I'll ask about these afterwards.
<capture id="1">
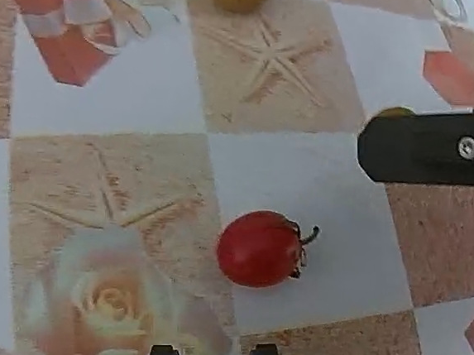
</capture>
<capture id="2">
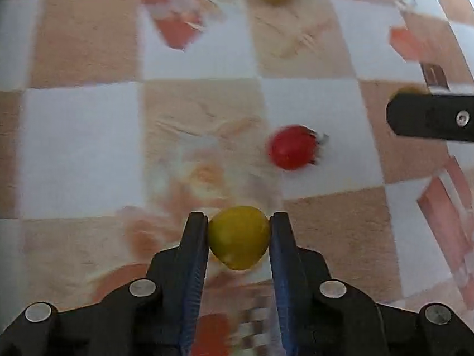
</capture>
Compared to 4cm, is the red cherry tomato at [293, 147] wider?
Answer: Nope
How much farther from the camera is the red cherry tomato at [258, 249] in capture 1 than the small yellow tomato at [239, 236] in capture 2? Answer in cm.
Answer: 2.9
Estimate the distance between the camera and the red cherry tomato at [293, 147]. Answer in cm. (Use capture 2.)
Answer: 15.8
